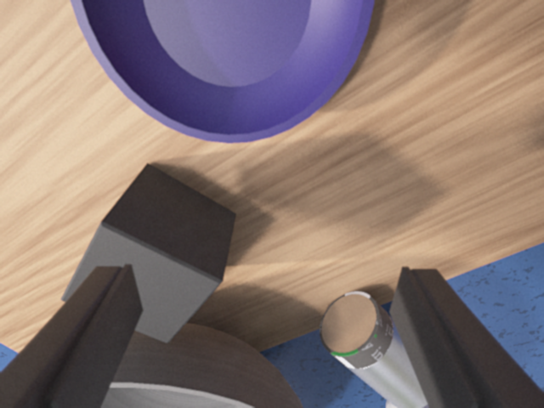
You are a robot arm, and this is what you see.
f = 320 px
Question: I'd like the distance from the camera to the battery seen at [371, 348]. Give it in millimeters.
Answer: The depth is 141 mm.

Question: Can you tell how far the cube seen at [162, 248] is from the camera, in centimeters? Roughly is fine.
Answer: About 10 cm from the camera.

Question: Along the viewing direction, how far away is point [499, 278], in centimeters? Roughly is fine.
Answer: Maybe 16 cm.

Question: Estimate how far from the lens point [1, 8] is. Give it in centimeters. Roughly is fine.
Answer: 10 cm, roughly.

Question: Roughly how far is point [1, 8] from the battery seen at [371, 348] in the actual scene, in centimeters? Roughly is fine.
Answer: About 18 cm, straight-line.

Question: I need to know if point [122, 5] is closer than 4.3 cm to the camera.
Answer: No.

